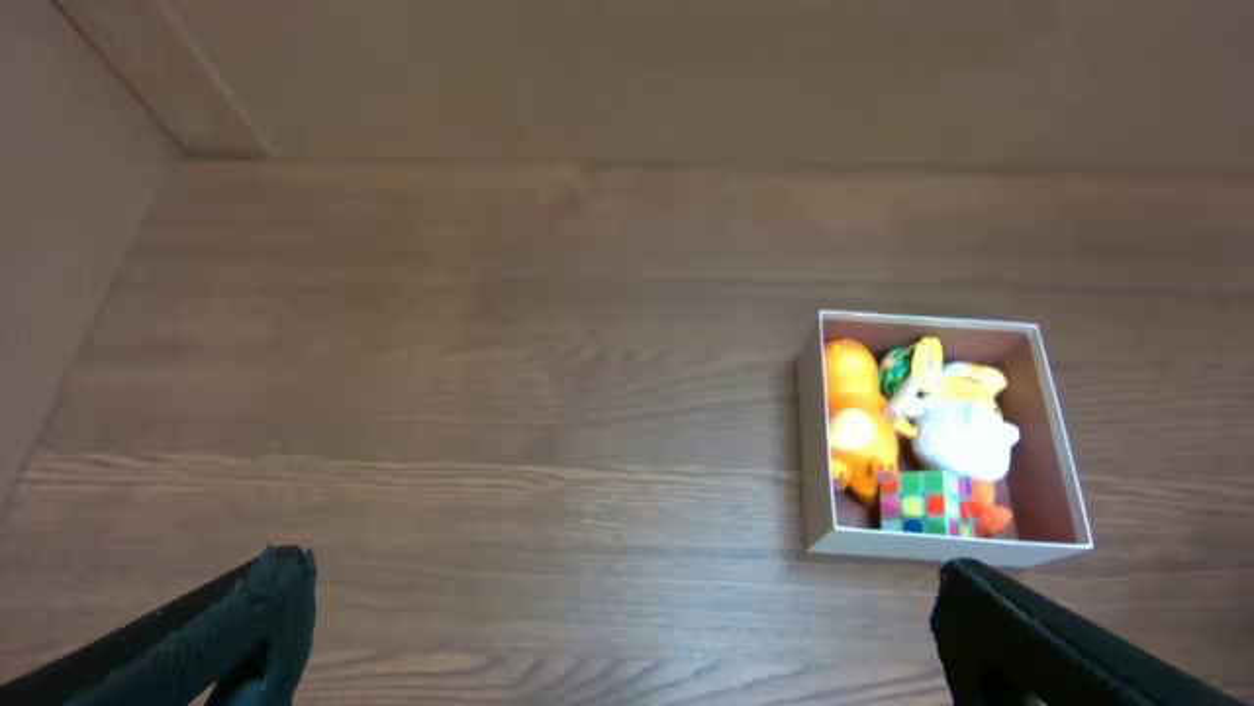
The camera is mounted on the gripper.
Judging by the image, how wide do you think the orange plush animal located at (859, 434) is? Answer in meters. 0.050 m
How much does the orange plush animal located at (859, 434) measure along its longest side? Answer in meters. 0.139 m
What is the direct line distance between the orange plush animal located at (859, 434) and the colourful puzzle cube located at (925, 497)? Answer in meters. 0.070 m
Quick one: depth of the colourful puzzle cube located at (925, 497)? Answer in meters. 0.506 m
